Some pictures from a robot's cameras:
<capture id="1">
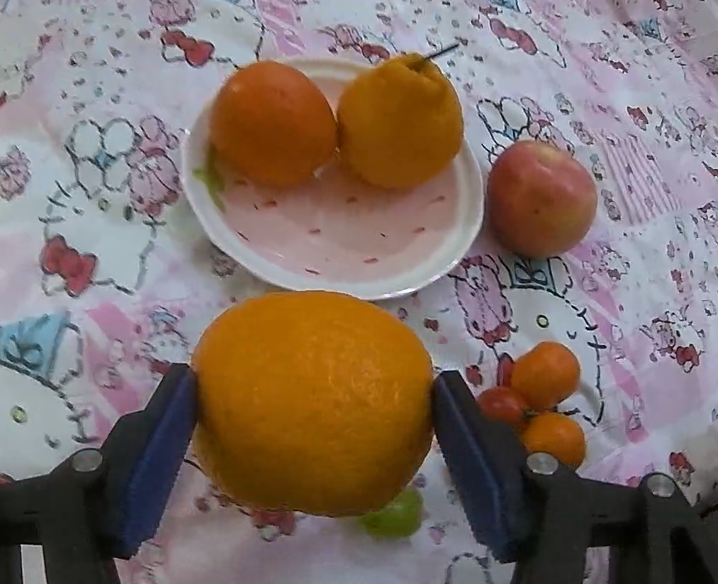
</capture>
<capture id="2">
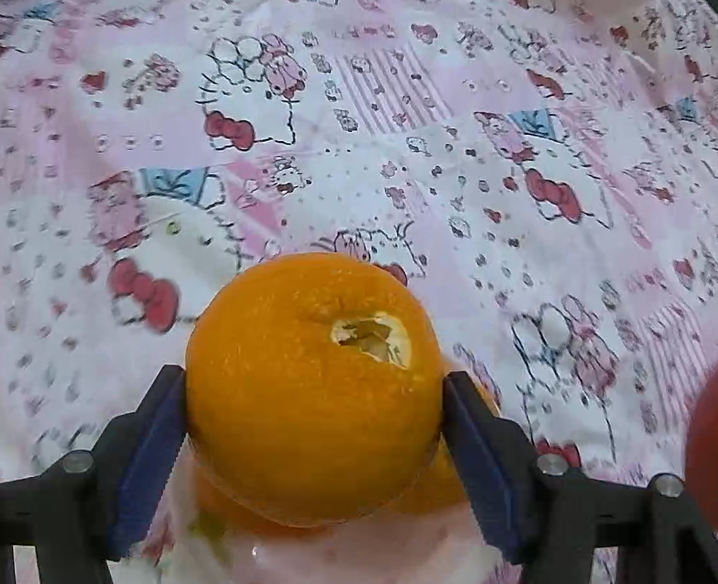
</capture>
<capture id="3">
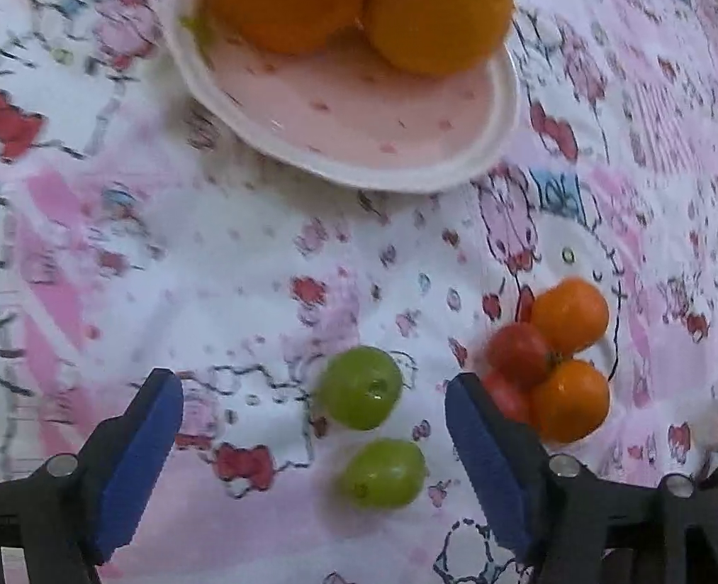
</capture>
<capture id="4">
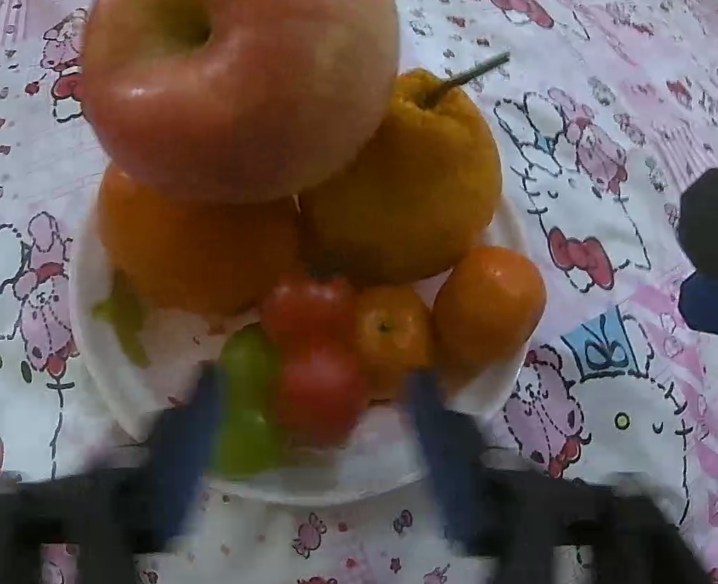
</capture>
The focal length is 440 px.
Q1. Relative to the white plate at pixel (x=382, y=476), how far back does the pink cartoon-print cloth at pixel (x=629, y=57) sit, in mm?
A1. approx. 145 mm

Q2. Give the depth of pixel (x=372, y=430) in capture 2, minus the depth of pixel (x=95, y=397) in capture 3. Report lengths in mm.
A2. -48 mm

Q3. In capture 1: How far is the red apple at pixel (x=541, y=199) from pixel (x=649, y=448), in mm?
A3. approx. 206 mm

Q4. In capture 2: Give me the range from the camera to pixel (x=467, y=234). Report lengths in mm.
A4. approx. 327 mm

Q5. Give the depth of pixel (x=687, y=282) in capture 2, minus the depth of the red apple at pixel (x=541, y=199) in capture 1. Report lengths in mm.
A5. 81 mm

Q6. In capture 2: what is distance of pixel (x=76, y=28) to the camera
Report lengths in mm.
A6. approx. 321 mm

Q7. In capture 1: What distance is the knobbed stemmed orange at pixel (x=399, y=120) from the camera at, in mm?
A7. approx. 232 mm

